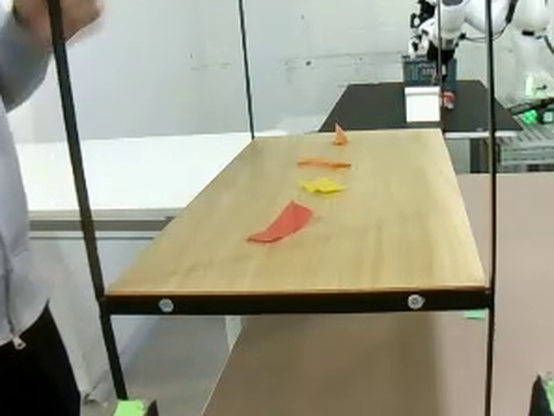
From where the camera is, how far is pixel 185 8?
10.264ft

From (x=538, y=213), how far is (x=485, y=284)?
618 mm

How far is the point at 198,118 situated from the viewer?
3.35m

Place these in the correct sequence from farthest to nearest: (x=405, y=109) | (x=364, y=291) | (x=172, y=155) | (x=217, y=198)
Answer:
(x=405, y=109)
(x=172, y=155)
(x=217, y=198)
(x=364, y=291)

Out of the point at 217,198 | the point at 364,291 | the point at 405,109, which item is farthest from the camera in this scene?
the point at 405,109

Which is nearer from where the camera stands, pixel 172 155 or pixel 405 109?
pixel 172 155

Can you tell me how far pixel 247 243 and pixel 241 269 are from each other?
0.126 feet

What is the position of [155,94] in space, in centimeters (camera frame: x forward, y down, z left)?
(277.3, -47.5, 50.8)

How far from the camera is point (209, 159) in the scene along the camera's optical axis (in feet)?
4.48

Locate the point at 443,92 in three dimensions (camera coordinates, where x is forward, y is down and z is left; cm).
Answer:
(196.7, -34.7, -49.7)

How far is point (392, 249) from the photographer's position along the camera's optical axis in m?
0.37

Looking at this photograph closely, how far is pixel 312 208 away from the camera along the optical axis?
45.4 cm

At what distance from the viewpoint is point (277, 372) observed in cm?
55.9

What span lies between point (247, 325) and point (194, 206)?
206mm

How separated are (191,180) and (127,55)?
143.9 centimetres

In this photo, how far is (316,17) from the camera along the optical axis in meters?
3.44

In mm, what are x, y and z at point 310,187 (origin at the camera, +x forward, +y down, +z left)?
(501, -15, -25)

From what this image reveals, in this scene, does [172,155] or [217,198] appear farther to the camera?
[172,155]

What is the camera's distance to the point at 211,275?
355mm

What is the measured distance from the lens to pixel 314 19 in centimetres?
343.7

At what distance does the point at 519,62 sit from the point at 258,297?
2709 mm

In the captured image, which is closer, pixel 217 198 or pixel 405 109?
pixel 217 198

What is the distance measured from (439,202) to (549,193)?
587mm
